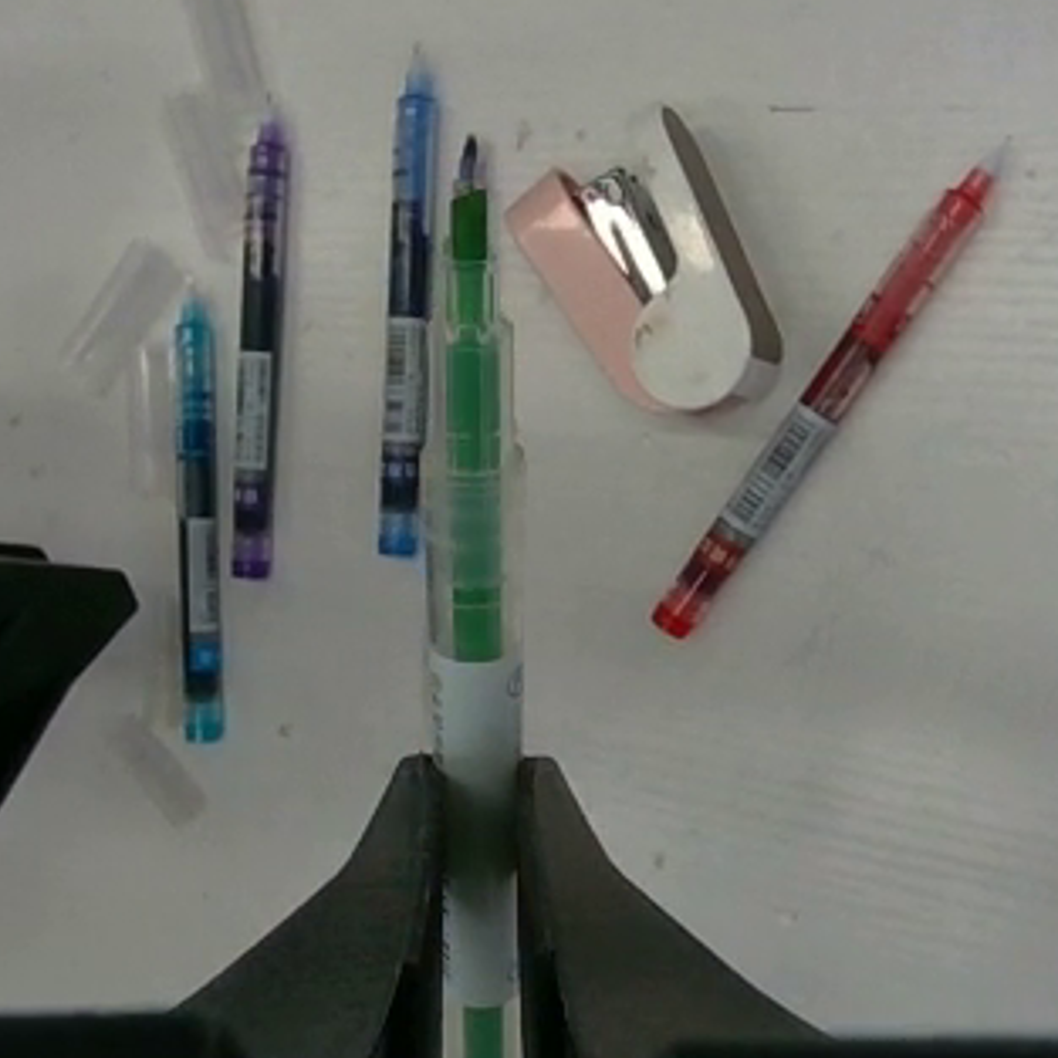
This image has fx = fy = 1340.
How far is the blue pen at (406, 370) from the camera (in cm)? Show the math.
Real size ≈ 12.0 cm
Endpoints: (399, 556), (419, 56)
Size in pixels = sqrt((419 - 399)^2 + (556 - 56)^2) = 500 px
Depth = focal length * real size / size in pixels = 1340 * 12.0 / 500 = 32.2 cm
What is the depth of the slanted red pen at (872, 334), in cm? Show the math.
Real size ≈ 12.2 cm
Endpoints: (667, 633), (1003, 146)
Size in pixels = sqrt((1003 - 667)^2 + (633 - 146)^2) = 592 px
Depth = focal length * real size / size in pixels = 1340 * 12.2 / 592 = 27.6 cm
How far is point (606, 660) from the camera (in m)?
0.311
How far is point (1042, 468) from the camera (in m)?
0.269
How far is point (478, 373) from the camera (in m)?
0.120
